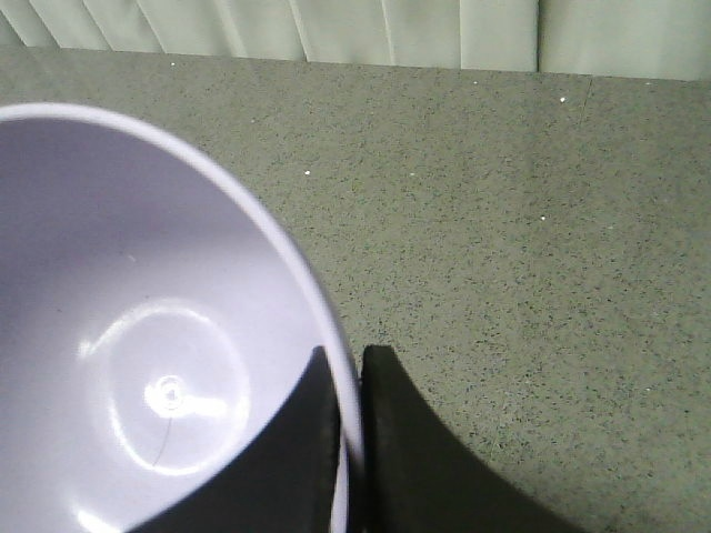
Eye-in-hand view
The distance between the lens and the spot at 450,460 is 3 in.
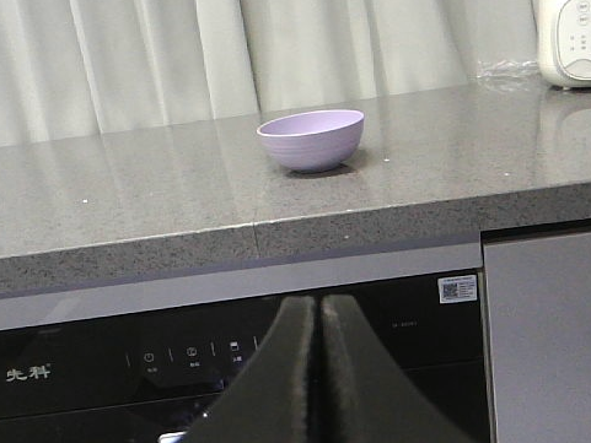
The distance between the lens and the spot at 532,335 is 26 in.
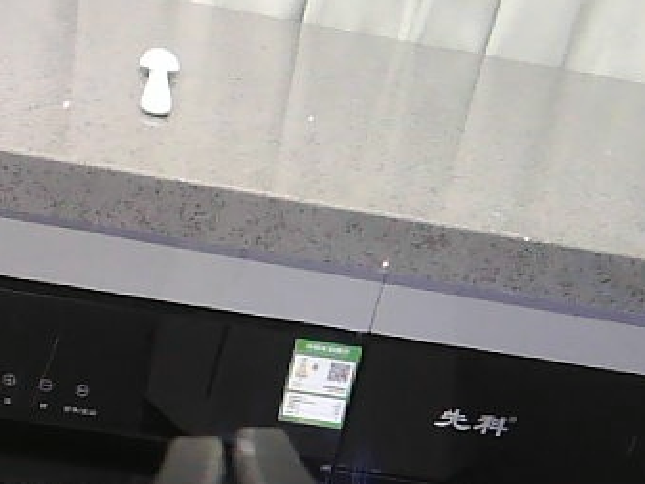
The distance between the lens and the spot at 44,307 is 23 in.
